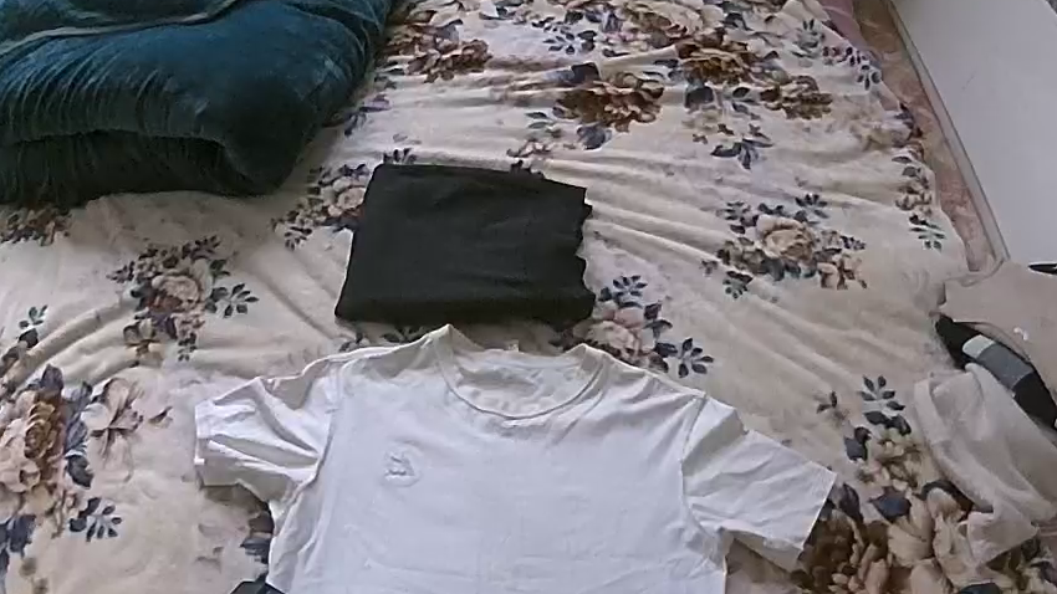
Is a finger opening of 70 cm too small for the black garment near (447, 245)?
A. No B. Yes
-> A. No
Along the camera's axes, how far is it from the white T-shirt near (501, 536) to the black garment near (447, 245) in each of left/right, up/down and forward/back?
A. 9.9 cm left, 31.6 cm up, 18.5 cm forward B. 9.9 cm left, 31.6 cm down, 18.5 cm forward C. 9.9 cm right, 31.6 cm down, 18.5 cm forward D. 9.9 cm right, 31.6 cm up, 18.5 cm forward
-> A. 9.9 cm left, 31.6 cm up, 18.5 cm forward
